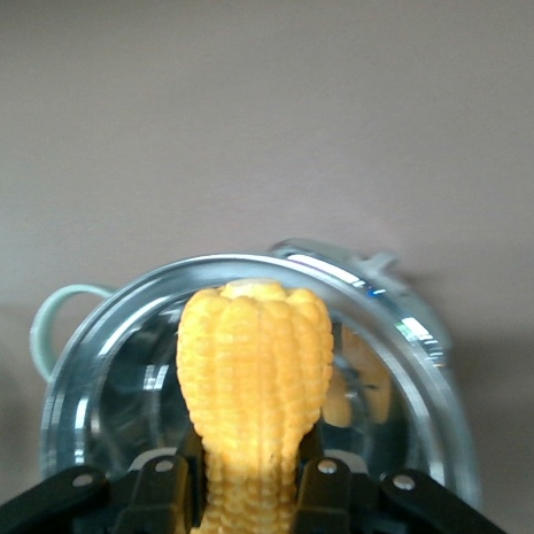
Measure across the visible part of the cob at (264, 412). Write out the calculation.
Real size ~ 3.9 cm
Edge pixels: (188, 412), (320, 412)
Apparent size = 320 - 188 = 132 px
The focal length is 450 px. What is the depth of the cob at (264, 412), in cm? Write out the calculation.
Depth = focal length * real size / apparent size = 450 * 3.9 / 132 = 13.3 cm
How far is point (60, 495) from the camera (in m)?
0.104
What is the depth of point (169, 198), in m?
0.386
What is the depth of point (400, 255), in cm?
33.9
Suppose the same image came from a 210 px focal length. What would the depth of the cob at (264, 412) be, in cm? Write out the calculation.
Depth = focal length * real size / apparent size = 210 * 3.9 / 132 = 6.2 cm
